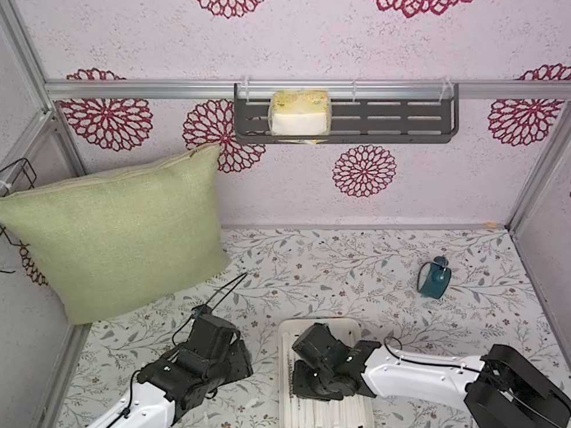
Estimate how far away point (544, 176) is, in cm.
112.0
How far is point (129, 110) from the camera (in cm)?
100.4
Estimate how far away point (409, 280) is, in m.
1.127
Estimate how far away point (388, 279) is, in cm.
112.7
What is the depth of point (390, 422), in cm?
88.5
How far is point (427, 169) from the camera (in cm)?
114.8
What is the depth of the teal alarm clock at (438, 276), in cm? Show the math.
Opposite edges: (431, 296), (444, 256)
Actual span ~ 10.3 cm
Span in pixels = sqrt((444 - 431)**2 + (296 - 256)**2) = 42 px
Focal length ~ 430 px
Depth = focal length * actual span / span in pixels = 430 * 10.3 / 42 = 105.5 cm
